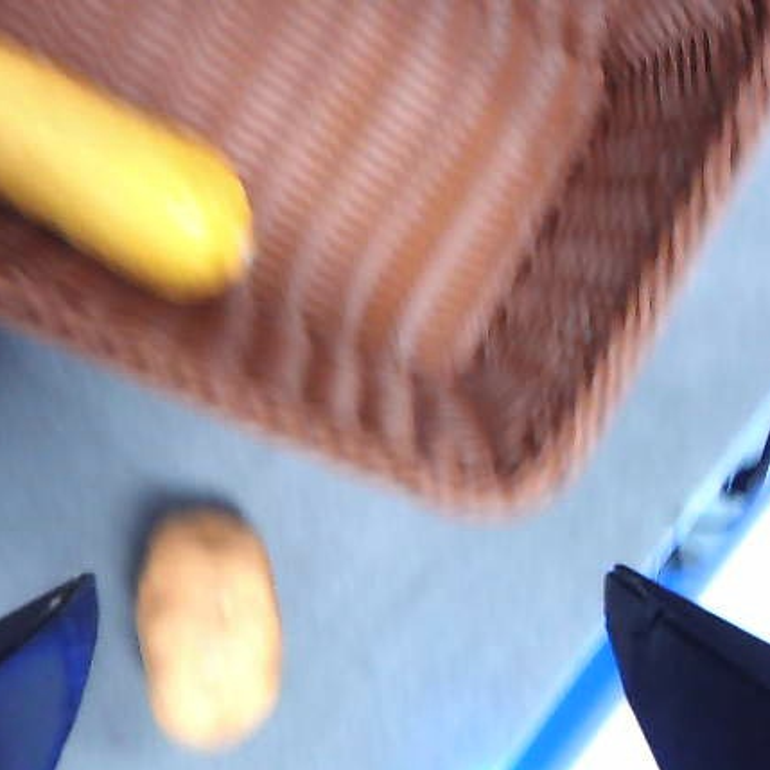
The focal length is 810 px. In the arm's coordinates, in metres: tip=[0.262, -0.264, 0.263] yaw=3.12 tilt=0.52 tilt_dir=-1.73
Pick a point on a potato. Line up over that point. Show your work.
Potato: at (207, 623)
Where the gripper would land: (314, 574)
Gap right in the picture ~ -0.042 m
Gap up in the picture ~ -0.017 m
Picture right, in the arm's axes = (cos(yaw), sin(yaw)) = (cos(3.12), sin(3.12)) = (-1.000, 0.022)
Picture up, in the arm's axes = (-sin(yaw), cos(yaw)) = (-0.022, -1.000)
Move = gap right * picture right + gap up * picture up = -0.042 * (-1.000, 0.022) + (-0.017) * (-0.022, -1.000) = (0.042, 0.016) m
Goal = tip + move = (0.262, -0.264) + (0.042, 0.016) = (0.304, -0.248) m
Distance to move = sqrt(0.042**2 + 0.016**2) = 0.045 m
Lined up before moving (within 0.02 m)? 0.045 >= 0.02, so no
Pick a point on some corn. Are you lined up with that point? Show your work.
Corn: at (36, 148)
Where the gripper would land: (314, 574)
Gap right in the picture ~ -0.094 m
Gap up in the picture ~ 0.142 m
Picture right, in the arm's axes = (cos(yaw), sin(yaw)) = (cos(3.12), sin(3.12)) = (-1.000, 0.022)
Picture up, in the arm's axes = (-sin(yaw), cos(yaw)) = (-0.022, -1.000)
Move = gap right * picture right + gap up * picture up = -0.094 * (-1.000, 0.022) + 0.142 * (-0.022, -1.000) = (0.091, -0.144) m
Goal = tip + move = (0.262, -0.264) + (0.091, -0.144) = (0.353, -0.408) m
Distance to move = sqrt(0.091**2 + (-0.144)**2) = 0.170 m
Lined up (within 0.02 m)? 0.170 >= 0.02, so no
